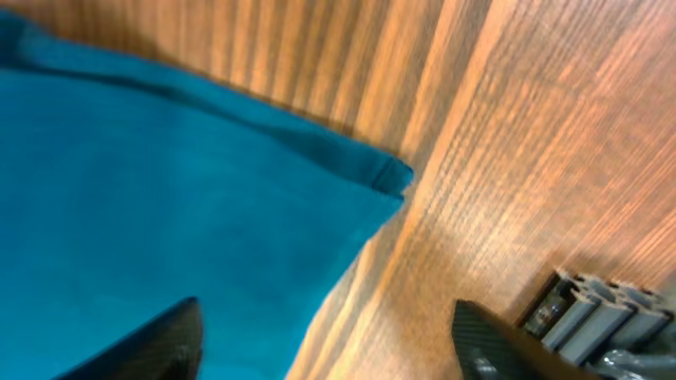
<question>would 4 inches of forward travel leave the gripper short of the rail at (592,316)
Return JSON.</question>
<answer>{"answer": false}</answer>
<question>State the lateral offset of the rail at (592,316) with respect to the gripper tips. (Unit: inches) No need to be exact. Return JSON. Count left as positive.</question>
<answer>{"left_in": -5}</answer>
